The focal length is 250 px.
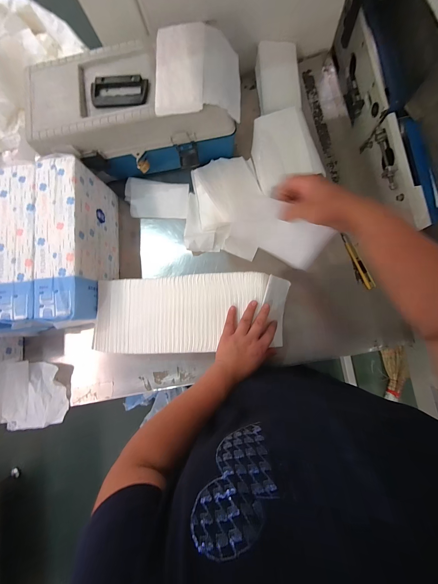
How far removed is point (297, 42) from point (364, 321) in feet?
2.120

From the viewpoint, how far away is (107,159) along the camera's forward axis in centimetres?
53.5

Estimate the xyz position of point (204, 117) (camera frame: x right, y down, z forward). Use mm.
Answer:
(-27, -334, 473)

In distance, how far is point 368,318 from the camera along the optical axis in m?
0.539

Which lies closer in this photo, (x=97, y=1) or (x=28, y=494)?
(x=97, y=1)

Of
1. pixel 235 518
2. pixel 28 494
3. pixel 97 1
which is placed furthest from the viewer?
pixel 28 494

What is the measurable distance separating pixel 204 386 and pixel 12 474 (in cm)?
175.1

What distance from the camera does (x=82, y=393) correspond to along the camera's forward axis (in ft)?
1.938

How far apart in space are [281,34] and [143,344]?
73.2 centimetres

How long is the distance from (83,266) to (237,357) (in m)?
0.346

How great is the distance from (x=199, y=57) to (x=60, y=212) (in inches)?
14.69

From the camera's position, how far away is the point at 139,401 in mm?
1216

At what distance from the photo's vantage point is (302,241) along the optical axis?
14.89 inches

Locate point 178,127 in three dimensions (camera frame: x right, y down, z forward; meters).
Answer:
(-0.079, -0.319, 0.478)

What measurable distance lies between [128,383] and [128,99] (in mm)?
592

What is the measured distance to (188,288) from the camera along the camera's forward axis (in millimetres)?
506

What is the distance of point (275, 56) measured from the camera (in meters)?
0.552

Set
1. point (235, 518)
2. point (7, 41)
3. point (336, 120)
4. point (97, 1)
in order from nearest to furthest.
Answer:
point (235, 518) < point (97, 1) < point (336, 120) < point (7, 41)

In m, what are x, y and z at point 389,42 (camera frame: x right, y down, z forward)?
(0.379, -0.553, 0.548)

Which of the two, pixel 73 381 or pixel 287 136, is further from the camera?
pixel 73 381

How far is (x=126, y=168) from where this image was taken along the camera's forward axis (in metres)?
0.610

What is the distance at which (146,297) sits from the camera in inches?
20.31

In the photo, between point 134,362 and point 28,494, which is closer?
point 134,362
